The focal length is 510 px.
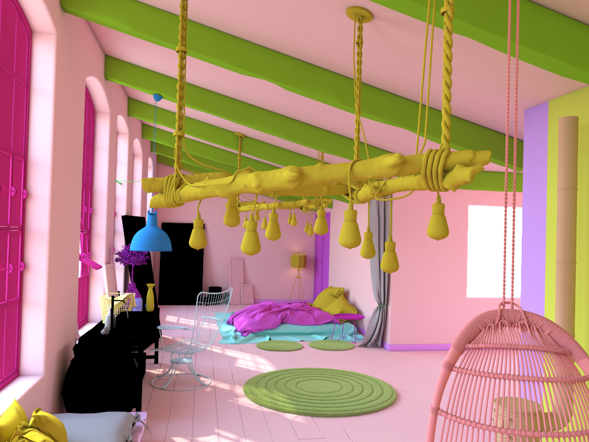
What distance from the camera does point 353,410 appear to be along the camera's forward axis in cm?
556

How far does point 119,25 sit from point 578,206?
403 cm

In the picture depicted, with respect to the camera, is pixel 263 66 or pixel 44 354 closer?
pixel 44 354

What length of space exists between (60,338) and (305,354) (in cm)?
445

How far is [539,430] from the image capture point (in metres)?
2.14

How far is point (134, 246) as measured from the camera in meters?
6.31

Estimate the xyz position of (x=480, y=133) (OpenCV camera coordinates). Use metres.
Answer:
(1.84, -0.93, 5.05)

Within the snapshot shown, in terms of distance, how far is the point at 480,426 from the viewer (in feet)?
7.16

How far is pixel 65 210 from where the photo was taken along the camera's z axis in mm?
4744

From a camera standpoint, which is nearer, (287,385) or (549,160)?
(549,160)

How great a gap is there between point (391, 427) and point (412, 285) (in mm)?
3924

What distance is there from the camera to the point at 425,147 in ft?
20.8

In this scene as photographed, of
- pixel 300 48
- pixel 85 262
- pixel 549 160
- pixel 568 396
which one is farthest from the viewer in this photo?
pixel 85 262

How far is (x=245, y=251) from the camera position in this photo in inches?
99.6

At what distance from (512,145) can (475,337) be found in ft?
10.9

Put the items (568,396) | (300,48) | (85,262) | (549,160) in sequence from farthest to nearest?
(85,262) > (300,48) > (549,160) > (568,396)

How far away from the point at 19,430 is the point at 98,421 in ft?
2.84

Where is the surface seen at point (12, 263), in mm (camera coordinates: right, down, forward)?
(-2242, 294, 4061)

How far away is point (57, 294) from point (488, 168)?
5588mm

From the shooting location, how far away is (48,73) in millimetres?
4307

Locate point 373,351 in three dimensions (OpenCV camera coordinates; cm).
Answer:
(134, 212, 867)

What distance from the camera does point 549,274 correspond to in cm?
403
